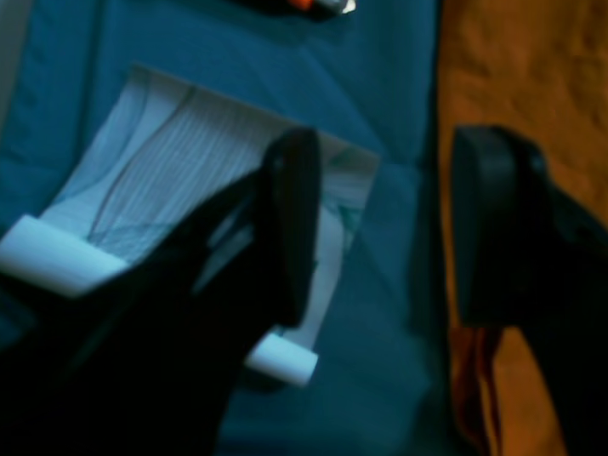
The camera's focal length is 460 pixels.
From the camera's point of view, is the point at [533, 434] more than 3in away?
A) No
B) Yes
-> B
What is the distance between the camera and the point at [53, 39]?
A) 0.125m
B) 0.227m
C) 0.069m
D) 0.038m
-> B
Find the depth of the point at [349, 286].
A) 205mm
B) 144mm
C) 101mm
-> A
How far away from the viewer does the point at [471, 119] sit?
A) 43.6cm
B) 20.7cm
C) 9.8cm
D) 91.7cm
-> B
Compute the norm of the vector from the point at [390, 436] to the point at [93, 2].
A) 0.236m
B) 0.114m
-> A
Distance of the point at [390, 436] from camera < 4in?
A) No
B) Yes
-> A
